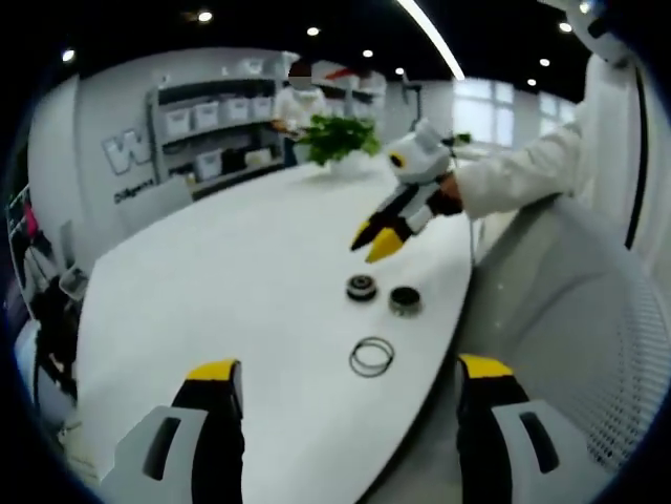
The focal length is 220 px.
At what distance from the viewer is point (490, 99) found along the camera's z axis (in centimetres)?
310.4

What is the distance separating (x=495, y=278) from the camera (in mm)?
271

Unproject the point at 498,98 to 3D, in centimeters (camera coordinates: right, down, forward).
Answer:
(332.4, -341.4, 296.8)

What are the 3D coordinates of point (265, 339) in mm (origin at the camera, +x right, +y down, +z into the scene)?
(-97, 102, 253)

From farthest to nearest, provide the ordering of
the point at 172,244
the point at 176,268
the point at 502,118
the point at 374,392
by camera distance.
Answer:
the point at 502,118
the point at 172,244
the point at 176,268
the point at 374,392

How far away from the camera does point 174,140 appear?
1355 mm

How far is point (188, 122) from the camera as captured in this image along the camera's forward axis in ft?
4.570

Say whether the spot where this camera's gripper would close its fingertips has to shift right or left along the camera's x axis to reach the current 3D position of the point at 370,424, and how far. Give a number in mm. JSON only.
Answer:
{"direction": "right", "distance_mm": 21}

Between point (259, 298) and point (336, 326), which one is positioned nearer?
point (336, 326)

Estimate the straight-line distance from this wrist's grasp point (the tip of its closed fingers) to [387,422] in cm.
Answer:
10.9

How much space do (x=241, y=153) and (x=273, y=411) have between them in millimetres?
2529

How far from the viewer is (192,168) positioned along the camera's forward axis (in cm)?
201.8

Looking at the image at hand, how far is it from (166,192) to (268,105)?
1704 mm

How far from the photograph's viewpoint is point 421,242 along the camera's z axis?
43.1 centimetres

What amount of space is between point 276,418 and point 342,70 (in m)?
4.738

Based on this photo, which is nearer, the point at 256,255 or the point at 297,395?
the point at 297,395

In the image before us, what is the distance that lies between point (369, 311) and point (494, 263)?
0.215 metres

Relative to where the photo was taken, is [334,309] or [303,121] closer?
[334,309]

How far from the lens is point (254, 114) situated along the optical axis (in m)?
1.888

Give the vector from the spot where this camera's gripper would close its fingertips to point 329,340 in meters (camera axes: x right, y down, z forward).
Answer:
(-0.020, 0.040, 0.135)

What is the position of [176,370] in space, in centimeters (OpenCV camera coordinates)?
(-21.6, 14.5, 20.1)

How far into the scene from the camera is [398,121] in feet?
14.422

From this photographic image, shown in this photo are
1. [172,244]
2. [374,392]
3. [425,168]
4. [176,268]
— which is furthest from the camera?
[172,244]

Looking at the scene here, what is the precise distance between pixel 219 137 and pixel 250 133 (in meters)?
0.442

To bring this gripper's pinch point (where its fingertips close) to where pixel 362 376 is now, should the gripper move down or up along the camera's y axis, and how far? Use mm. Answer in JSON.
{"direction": "down", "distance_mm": 64}

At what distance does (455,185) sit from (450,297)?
0.159m

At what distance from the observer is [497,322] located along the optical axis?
0.690 feet
